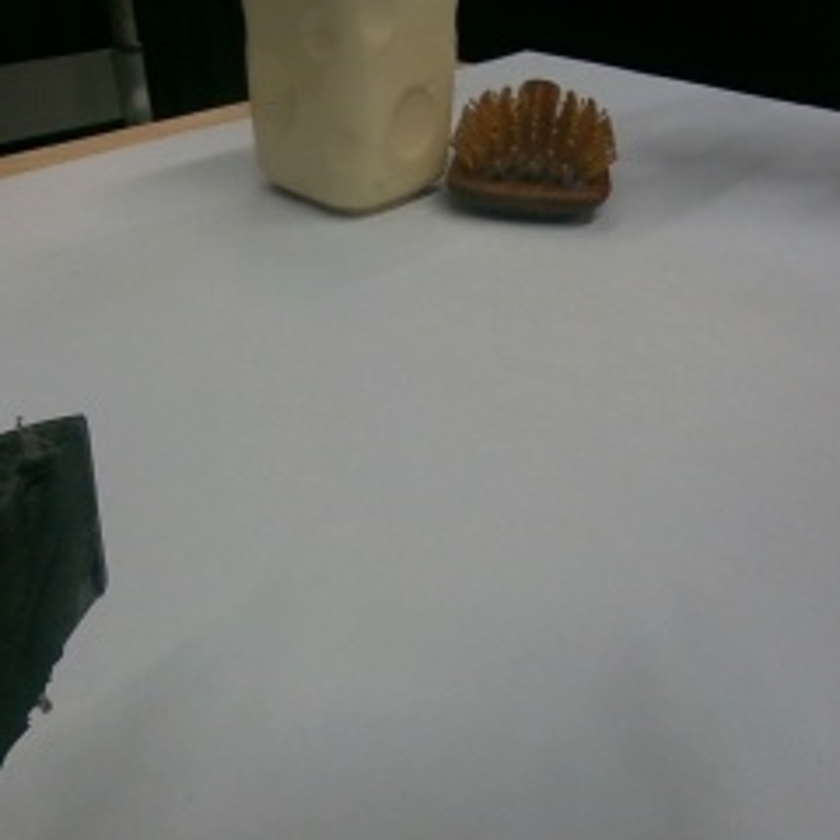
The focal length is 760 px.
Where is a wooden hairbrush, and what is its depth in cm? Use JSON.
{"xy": [533, 134], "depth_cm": 39.0}
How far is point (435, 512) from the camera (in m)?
0.211
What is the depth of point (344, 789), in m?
0.148
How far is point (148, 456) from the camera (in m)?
0.226
